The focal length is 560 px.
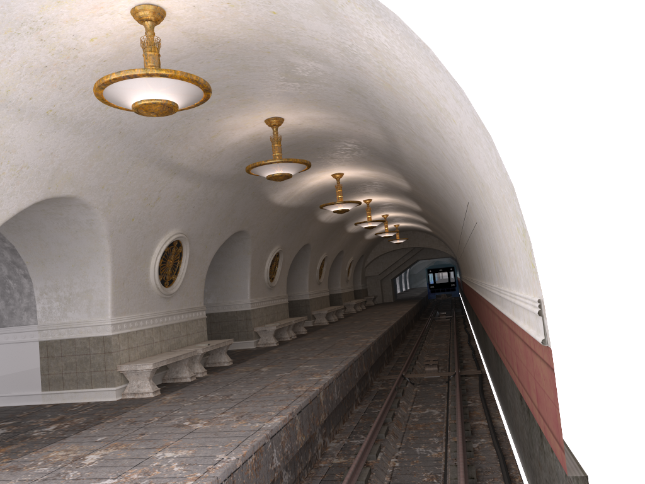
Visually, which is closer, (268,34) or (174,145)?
(268,34)

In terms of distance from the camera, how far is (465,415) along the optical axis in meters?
9.31

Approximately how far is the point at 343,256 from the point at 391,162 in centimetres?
1498

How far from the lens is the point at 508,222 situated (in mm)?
3793

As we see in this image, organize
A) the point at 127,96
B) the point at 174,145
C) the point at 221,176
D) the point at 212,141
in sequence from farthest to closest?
the point at 221,176
the point at 212,141
the point at 174,145
the point at 127,96

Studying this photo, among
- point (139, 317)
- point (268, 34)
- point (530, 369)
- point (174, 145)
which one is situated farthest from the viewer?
point (139, 317)

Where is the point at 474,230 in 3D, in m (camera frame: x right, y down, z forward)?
(2.06, -0.16, 7.58)

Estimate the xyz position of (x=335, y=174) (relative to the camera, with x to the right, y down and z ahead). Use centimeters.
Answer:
(30, -160, 1317)

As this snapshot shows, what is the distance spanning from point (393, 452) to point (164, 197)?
5345 millimetres

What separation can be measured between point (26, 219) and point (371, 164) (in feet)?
21.9

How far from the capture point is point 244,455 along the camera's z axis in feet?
16.3

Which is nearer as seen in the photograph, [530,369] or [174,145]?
[530,369]

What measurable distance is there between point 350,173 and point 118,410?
777cm

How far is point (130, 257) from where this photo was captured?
350 inches

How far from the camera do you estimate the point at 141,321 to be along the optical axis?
9293 mm

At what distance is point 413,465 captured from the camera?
7646 millimetres

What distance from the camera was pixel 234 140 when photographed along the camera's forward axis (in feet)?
29.7

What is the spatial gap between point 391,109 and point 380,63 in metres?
1.52

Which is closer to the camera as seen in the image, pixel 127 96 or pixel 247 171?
pixel 127 96

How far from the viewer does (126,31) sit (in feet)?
17.3

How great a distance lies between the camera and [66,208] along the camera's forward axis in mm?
7645

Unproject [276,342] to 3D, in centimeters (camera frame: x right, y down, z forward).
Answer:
(-118, 256, 1422)

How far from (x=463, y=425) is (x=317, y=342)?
234 inches
